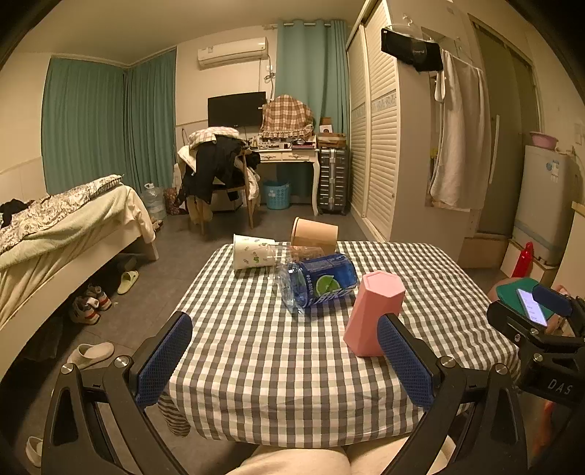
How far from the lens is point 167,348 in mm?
79

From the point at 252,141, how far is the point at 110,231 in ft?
6.00

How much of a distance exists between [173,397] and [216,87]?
3080mm

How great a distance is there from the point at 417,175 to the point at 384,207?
16.49 inches

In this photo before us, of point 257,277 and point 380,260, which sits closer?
point 257,277

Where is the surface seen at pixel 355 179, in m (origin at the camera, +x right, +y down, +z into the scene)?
(0.755, -0.750, 2.225)

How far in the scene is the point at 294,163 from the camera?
246.5 cm

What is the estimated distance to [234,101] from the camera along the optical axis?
2233 millimetres

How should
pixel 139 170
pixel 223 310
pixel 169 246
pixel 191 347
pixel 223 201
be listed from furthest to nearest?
pixel 139 170
pixel 223 201
pixel 169 246
pixel 223 310
pixel 191 347

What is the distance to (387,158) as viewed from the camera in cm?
134.9

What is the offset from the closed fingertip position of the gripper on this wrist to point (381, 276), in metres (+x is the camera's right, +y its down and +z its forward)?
(0.114, -0.004, 0.114)

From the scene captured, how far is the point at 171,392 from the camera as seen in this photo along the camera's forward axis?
0.686ft

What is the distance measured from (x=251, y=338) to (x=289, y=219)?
2051 millimetres

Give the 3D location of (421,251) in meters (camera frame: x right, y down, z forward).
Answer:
(0.343, 0.003, 0.490)

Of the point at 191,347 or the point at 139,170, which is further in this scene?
the point at 139,170

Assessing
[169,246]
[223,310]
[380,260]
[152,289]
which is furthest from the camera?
[169,246]

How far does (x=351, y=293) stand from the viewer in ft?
1.20

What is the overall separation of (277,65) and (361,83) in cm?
113.8

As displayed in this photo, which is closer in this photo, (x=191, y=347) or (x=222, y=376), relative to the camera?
(x=222, y=376)

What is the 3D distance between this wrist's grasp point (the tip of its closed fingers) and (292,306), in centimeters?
21.0

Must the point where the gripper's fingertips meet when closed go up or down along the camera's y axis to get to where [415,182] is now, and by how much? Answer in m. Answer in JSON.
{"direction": "up", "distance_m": 0.417}

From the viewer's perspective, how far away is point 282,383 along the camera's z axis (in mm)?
222

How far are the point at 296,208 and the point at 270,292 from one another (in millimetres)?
2306

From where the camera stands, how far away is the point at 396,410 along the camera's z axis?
0.19m

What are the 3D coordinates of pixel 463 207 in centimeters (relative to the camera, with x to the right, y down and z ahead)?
(112.5, -26.7, 106.5)

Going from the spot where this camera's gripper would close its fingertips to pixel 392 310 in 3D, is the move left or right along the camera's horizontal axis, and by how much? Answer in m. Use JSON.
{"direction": "right", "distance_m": 0.116}

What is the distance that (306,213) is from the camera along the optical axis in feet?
8.06
